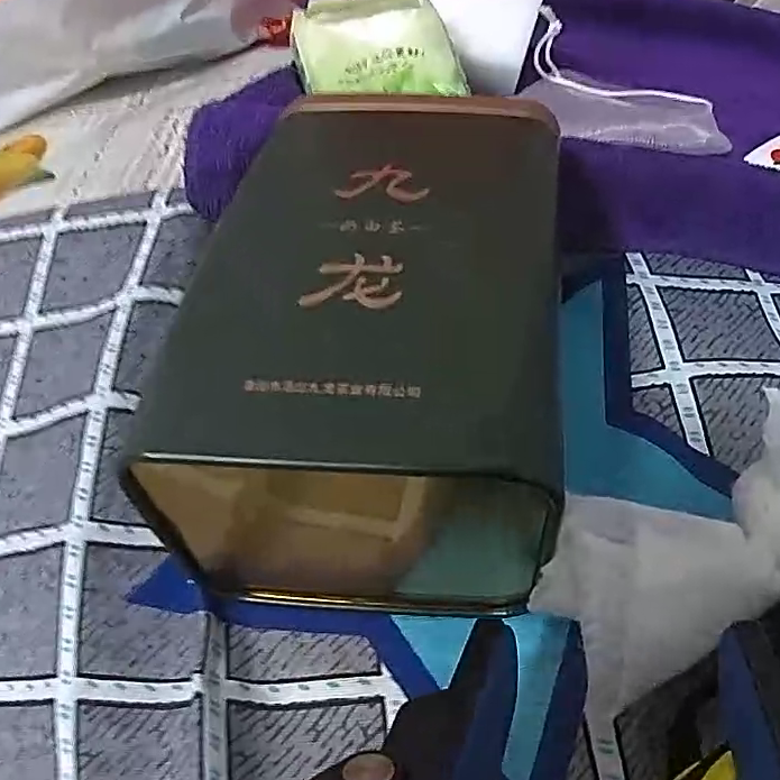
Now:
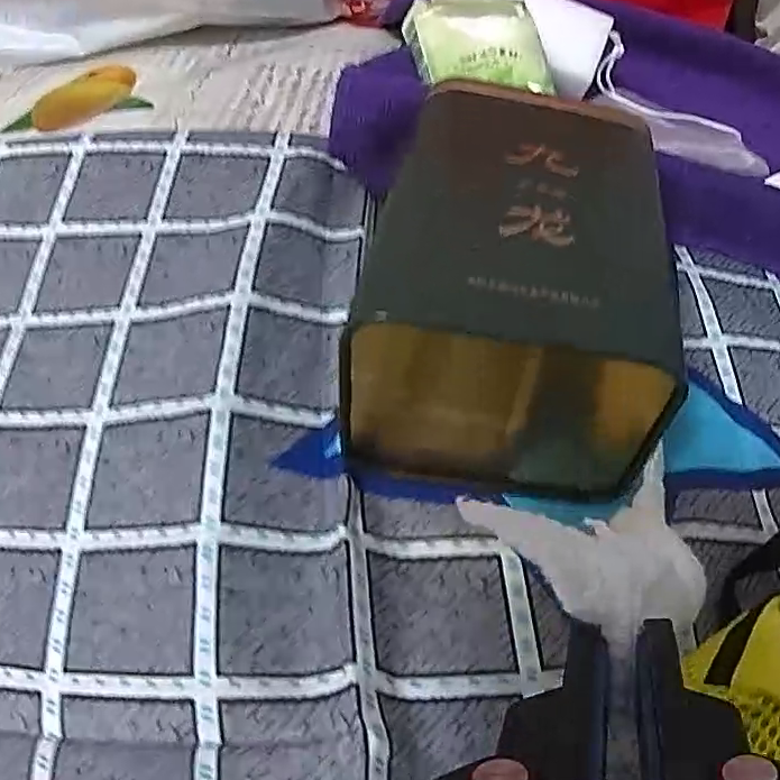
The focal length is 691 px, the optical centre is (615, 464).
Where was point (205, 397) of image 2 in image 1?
[62, 527]
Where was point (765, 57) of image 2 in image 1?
[742, 14]
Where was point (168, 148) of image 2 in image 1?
[45, 230]
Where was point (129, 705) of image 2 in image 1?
out of view
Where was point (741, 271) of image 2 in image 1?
[713, 273]
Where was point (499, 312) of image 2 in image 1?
[281, 427]
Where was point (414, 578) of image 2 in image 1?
[285, 730]
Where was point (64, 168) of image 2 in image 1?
out of view
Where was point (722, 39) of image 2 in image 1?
[688, 0]
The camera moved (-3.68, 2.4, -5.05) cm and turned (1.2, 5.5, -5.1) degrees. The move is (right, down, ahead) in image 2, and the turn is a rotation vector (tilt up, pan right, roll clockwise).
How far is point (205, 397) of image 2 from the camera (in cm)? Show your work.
Same point in image 1: (62, 527)
Lens distortion: too large to triangulate
Depth by eye: about 16.9 cm
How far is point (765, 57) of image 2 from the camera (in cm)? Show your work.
Same point in image 1: (742, 14)
Lens distortion: too large to triangulate
Depth by eye: about 39.6 cm
